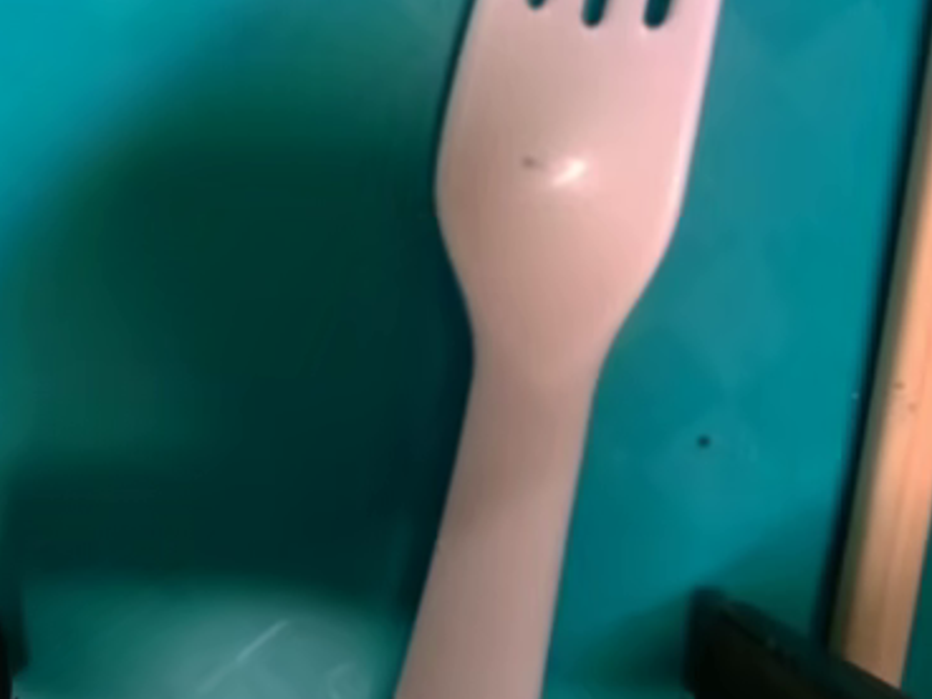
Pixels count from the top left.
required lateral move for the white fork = right
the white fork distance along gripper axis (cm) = 1.4
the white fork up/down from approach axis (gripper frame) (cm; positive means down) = -6.0
